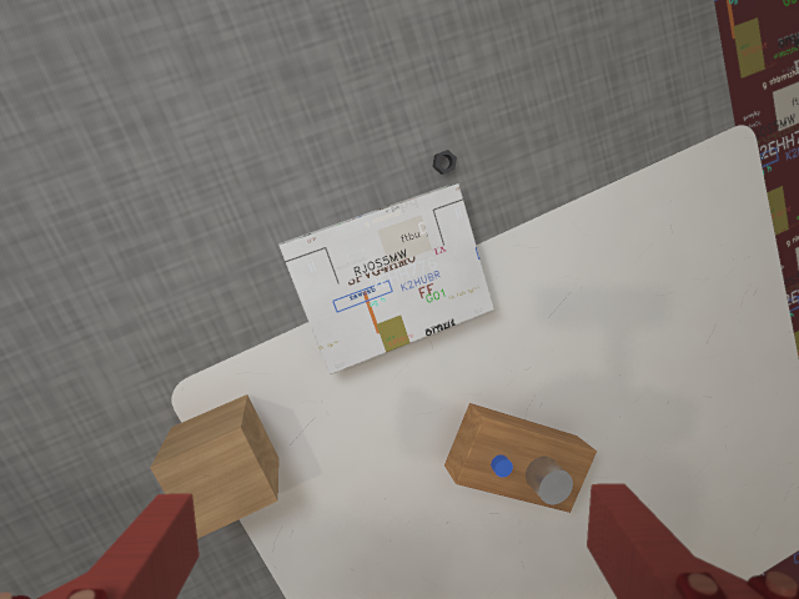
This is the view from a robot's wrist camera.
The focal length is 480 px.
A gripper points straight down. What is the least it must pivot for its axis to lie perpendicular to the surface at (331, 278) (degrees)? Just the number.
0
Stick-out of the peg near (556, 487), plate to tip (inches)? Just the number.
0.7
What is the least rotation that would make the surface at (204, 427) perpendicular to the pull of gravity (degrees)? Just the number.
90
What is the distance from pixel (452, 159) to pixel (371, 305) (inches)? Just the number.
4.1
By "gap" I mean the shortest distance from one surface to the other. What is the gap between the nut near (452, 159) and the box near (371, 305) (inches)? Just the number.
0.3
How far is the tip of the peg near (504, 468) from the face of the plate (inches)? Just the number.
0.3
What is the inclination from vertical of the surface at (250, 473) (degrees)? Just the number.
90
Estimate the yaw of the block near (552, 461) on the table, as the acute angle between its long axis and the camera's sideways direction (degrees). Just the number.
22
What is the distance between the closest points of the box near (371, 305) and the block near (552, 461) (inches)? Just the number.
2.6
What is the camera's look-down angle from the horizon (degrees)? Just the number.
73
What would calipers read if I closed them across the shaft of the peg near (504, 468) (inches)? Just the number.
0.5
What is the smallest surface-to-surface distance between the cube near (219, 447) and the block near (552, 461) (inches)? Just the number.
4.5
